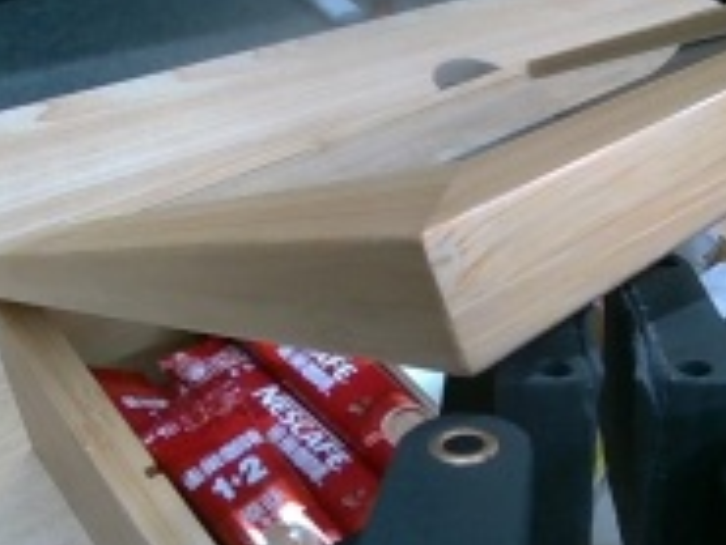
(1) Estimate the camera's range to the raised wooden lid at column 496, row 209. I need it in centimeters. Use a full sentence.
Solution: From where the picture was taken, the raised wooden lid at column 496, row 209 is about 7.2cm away.
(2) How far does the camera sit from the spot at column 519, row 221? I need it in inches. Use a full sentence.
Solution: The distance from the camera to the spot at column 519, row 221 is 2.9in.
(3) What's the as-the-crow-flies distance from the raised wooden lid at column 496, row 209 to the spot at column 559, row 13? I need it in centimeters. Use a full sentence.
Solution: The 3D distance between the raised wooden lid at column 496, row 209 and the spot at column 559, row 13 comes to 54.8cm.
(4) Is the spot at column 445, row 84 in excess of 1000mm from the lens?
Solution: No
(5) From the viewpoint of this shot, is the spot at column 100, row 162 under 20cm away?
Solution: No
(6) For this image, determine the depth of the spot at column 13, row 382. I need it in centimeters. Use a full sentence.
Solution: The spot at column 13, row 382 has a depth from the camera of 27.6cm.
